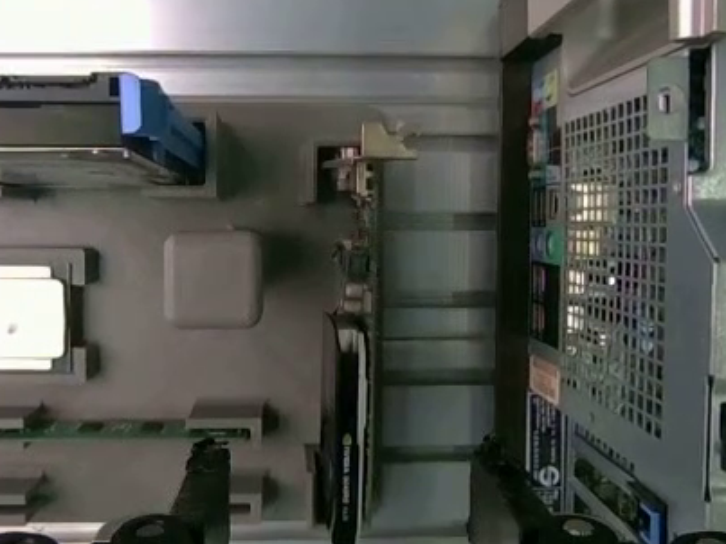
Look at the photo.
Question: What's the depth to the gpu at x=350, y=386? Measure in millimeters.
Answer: Around 280 mm.

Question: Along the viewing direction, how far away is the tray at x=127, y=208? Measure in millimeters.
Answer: Roughly 340 mm from the viewpoint.

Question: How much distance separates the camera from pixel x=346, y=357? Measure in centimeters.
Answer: It's 28.0 cm away.

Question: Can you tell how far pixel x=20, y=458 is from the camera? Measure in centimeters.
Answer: Depth: 34.3 cm.

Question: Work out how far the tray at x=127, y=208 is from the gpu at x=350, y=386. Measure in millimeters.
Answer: roughly 147 mm

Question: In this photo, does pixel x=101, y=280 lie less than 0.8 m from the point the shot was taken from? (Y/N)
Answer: Y

